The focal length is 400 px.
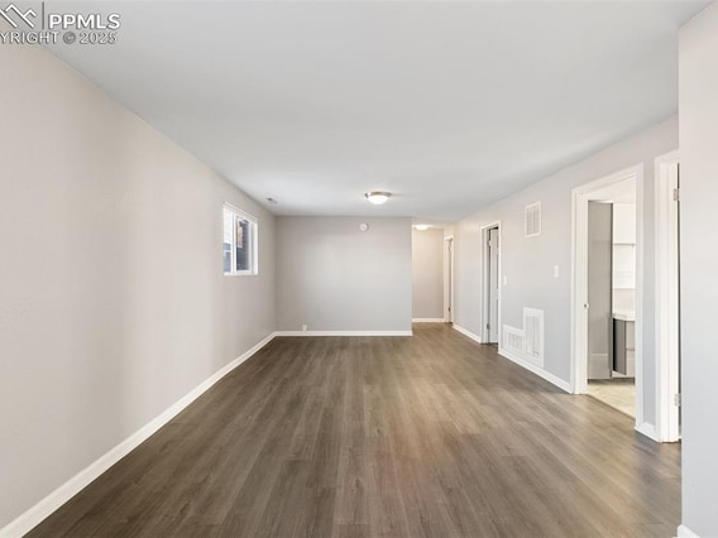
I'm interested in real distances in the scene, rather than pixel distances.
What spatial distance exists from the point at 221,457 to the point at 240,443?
232mm

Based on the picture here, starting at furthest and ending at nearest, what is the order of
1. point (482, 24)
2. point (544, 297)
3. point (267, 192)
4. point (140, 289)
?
point (267, 192), point (544, 297), point (140, 289), point (482, 24)

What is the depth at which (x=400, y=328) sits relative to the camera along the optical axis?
26.7 feet

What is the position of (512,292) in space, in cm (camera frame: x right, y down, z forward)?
(227, 34, 579)

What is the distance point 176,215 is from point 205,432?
186cm

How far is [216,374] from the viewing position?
181 inches

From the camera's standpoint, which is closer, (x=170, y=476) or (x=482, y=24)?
(x=482, y=24)

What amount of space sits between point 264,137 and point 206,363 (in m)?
2.48

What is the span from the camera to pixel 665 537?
1.87 metres

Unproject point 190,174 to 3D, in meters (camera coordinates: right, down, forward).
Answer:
(-1.63, -0.91, 3.86)

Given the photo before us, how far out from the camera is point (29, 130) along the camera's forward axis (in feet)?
6.46

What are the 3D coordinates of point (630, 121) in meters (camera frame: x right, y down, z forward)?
(2.04, -1.11, 2.94)

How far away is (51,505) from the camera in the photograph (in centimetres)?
209

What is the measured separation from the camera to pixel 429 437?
302 cm

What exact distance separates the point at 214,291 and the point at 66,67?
106 inches

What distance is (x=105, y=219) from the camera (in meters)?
2.56

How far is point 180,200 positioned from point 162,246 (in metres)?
0.56

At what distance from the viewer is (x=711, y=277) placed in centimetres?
165

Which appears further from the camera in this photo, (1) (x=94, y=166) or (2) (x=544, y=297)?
(2) (x=544, y=297)

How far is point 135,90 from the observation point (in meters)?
2.52

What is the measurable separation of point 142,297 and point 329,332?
536 cm

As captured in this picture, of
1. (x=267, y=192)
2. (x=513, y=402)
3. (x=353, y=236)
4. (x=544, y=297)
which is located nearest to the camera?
(x=513, y=402)

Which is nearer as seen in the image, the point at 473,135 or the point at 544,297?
the point at 473,135
